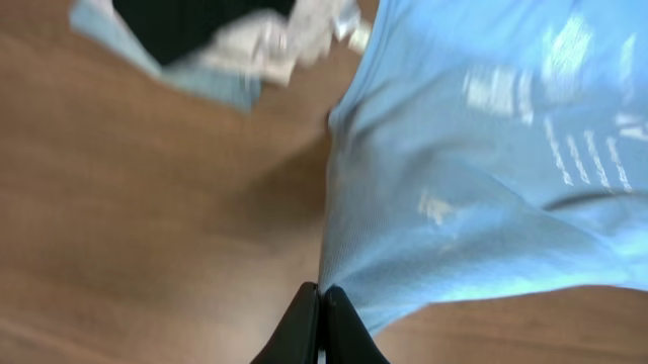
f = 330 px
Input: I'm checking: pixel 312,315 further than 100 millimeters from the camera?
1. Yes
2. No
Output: 2
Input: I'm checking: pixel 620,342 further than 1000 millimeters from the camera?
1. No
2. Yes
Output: 1
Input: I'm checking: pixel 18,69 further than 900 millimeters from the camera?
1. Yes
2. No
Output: 2
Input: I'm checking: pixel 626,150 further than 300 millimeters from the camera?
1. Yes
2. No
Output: 1
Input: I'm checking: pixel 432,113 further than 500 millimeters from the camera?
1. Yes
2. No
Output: 2
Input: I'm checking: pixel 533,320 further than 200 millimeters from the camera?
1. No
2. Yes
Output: 2
